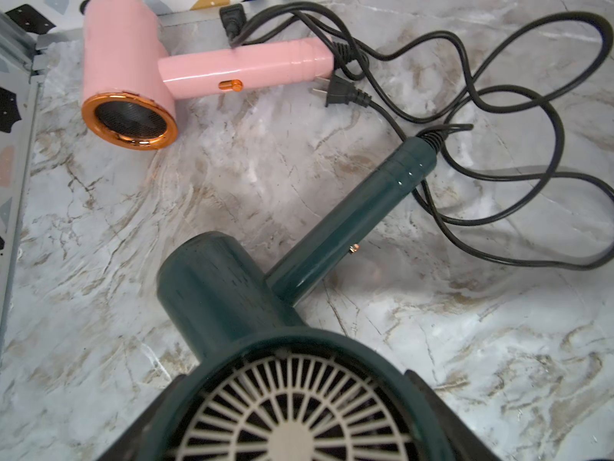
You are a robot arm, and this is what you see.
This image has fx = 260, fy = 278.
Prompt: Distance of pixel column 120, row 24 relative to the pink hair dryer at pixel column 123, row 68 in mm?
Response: 47 mm

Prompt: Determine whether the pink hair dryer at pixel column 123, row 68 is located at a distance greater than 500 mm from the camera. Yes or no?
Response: no

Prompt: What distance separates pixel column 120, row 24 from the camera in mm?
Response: 228 mm

